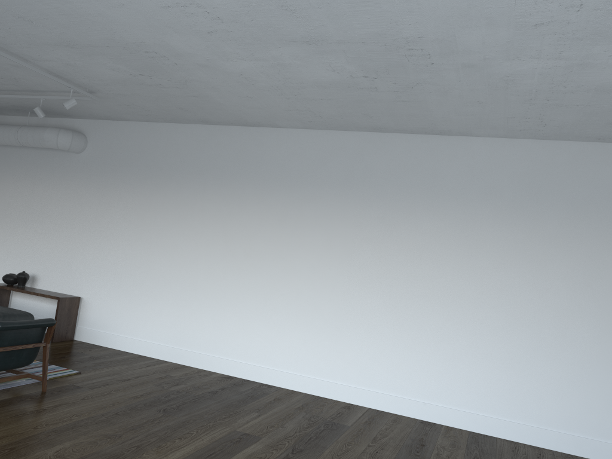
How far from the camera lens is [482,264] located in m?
5.84

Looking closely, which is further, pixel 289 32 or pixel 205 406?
pixel 205 406

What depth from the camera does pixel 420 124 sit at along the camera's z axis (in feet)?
19.1

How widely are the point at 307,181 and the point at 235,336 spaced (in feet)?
7.15

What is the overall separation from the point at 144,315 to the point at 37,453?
11.9 ft

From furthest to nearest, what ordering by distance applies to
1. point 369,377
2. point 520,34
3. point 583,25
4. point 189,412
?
point 369,377 → point 189,412 → point 520,34 → point 583,25

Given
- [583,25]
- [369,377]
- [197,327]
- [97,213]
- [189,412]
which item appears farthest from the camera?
[97,213]

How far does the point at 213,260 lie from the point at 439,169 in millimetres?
3099

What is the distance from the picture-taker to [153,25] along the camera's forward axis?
13.6 feet

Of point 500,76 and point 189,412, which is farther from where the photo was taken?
point 189,412

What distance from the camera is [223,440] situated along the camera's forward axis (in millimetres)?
4395

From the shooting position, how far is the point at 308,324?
645 centimetres

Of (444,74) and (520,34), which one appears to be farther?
(444,74)

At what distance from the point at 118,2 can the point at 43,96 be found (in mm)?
3465

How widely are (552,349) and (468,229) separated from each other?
1.52 meters

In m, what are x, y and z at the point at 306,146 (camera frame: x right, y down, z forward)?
(0.01, -1.05, 6.70)

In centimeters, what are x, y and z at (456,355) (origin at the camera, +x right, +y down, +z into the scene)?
(166, 139, 583)

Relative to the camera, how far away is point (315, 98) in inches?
213

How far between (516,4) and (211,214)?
481 cm

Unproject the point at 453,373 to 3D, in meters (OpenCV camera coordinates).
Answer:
(1.63, 1.59, 5.82)

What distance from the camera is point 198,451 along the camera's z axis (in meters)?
4.09

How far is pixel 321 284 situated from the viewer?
6442 mm

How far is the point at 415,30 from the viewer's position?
3.61 m
